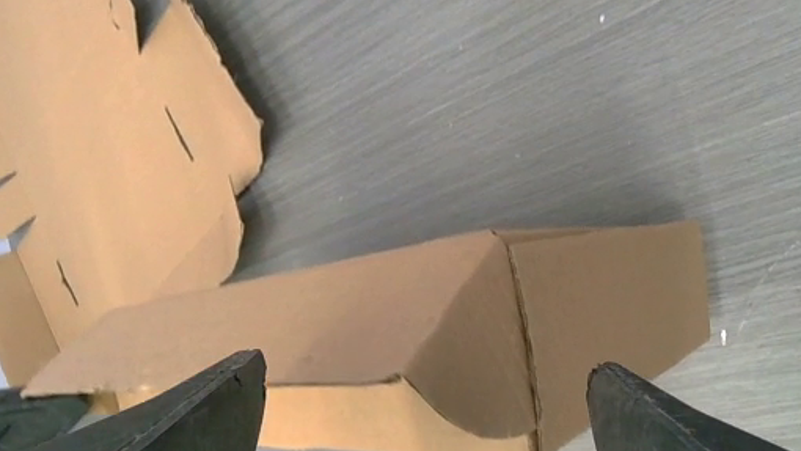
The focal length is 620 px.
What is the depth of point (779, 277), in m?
0.323
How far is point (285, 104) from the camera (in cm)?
48.3
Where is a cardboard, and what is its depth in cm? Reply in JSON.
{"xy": [453, 348], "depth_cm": 16.0}
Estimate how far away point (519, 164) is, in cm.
39.0
